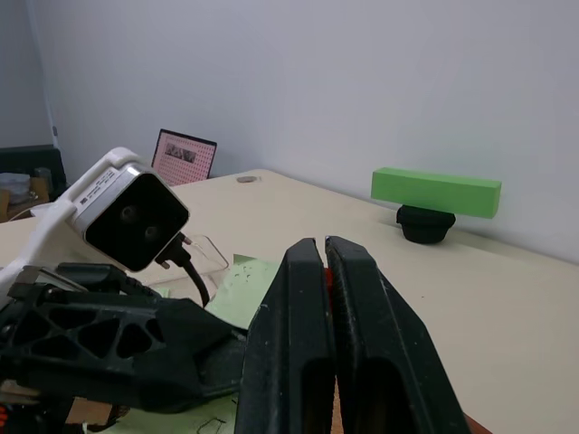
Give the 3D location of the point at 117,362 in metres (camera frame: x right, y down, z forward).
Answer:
(-0.043, 0.038, 0.092)

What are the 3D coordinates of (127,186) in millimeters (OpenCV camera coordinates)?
(-65, -12, 146)

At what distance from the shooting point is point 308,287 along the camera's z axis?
0.069 meters

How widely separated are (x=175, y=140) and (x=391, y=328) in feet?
3.674

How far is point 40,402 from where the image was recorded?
10.3cm

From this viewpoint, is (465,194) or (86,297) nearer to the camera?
(86,297)

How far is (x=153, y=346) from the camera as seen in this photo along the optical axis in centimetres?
9.3

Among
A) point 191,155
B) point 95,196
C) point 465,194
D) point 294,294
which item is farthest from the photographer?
point 191,155

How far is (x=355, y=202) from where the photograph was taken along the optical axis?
29.14 inches

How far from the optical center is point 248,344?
6.4 centimetres

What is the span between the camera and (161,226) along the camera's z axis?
0.163 meters

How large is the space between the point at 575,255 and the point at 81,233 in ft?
2.111

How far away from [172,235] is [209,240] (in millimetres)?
394

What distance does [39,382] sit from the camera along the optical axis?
9.0cm

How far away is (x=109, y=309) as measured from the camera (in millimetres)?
103

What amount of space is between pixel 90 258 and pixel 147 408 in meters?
0.083

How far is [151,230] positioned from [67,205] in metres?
0.034

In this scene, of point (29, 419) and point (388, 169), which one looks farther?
point (388, 169)

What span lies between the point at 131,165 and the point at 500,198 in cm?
59.2

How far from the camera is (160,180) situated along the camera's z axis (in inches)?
6.16

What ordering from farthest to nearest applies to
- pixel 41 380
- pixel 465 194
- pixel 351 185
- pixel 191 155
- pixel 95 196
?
pixel 191 155 > pixel 351 185 > pixel 465 194 > pixel 95 196 > pixel 41 380

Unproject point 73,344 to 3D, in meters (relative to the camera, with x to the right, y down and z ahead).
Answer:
(-0.056, 0.034, 0.095)
